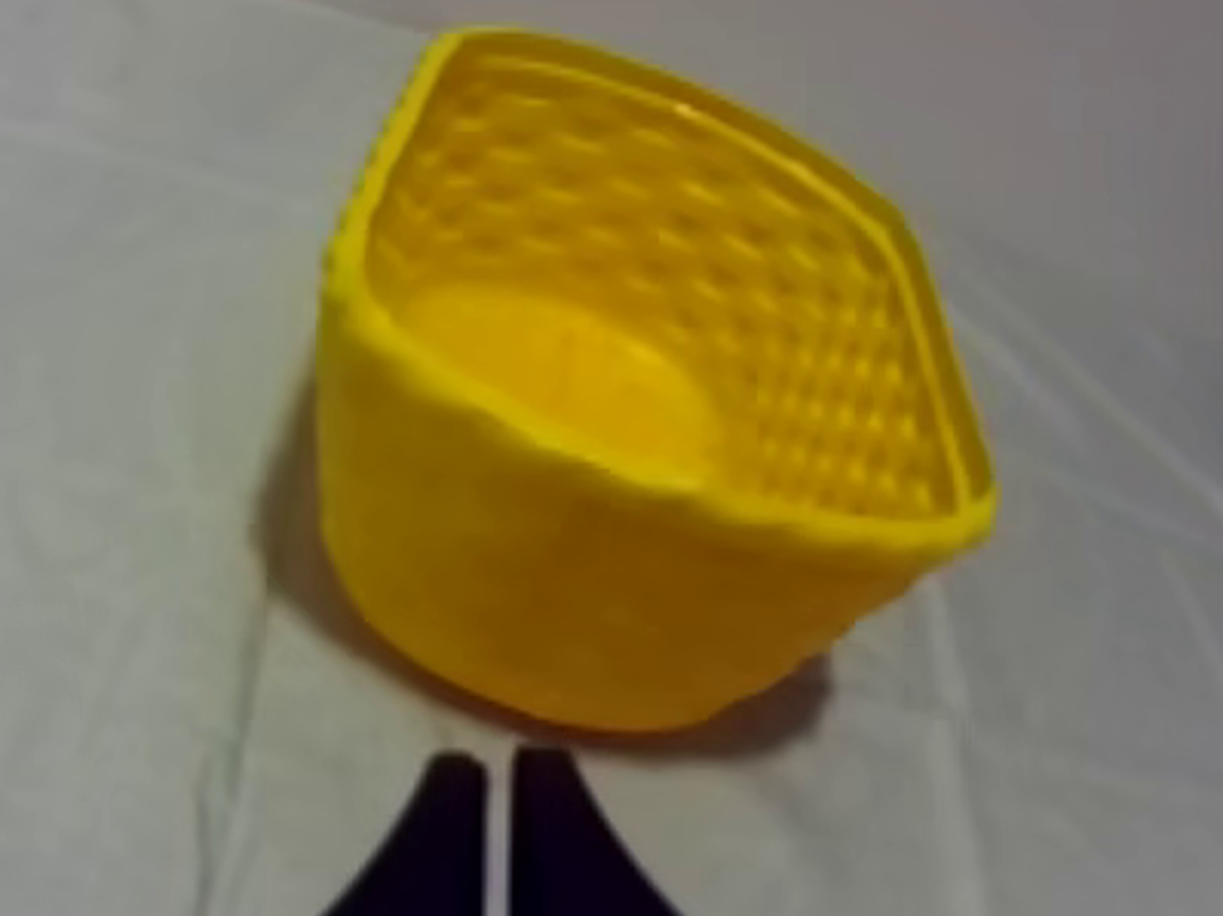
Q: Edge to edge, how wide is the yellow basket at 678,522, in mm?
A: About 158 mm
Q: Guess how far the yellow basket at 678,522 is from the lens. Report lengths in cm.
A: About 25.4 cm
